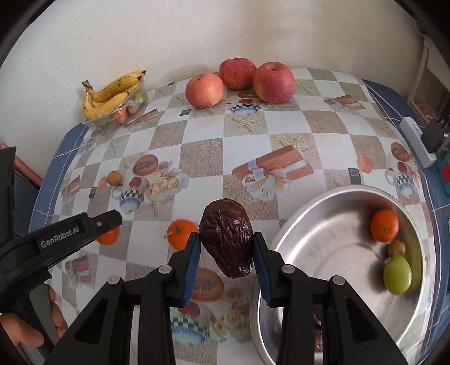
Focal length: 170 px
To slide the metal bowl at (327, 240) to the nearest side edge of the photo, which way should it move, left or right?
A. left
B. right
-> B
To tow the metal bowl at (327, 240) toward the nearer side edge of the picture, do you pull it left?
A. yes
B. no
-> B
